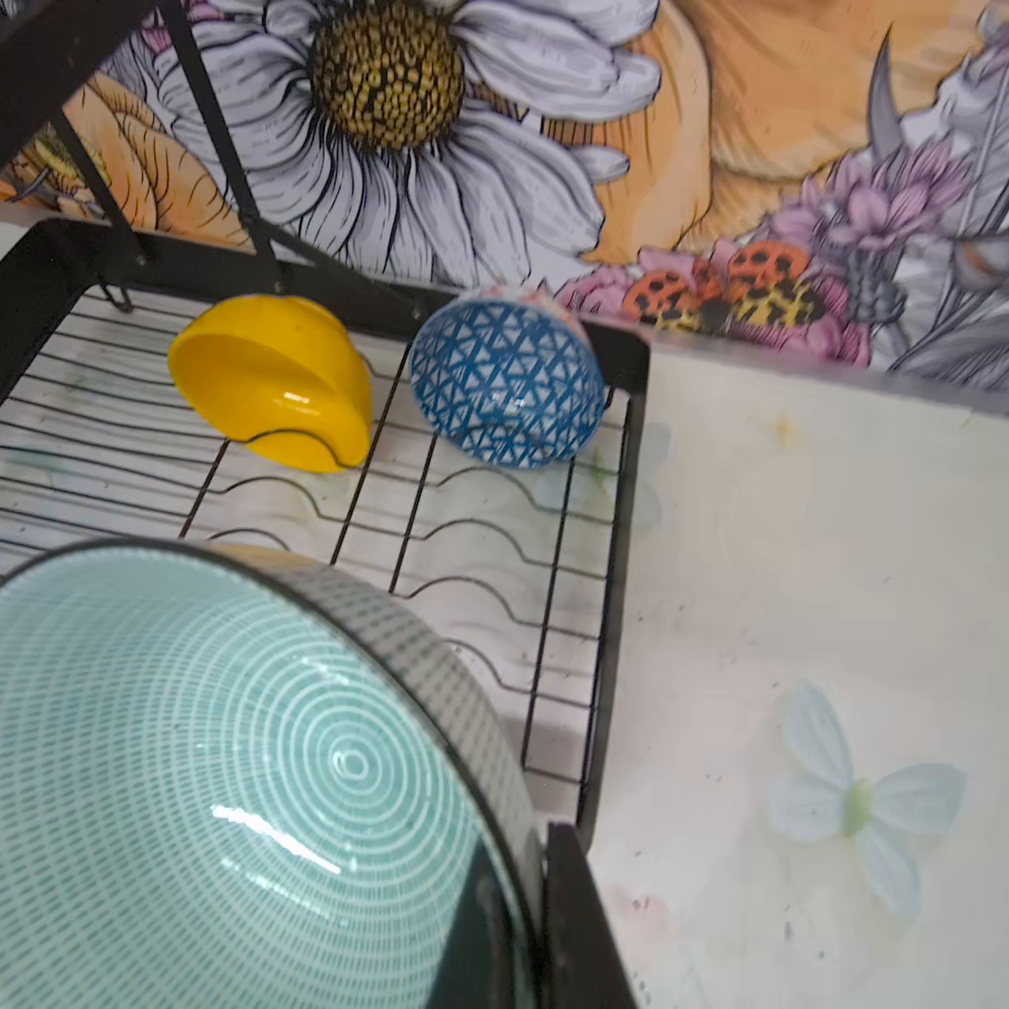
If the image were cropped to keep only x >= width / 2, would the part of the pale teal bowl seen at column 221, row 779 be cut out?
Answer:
Yes.
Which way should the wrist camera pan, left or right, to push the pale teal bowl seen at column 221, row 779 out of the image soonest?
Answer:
Right.
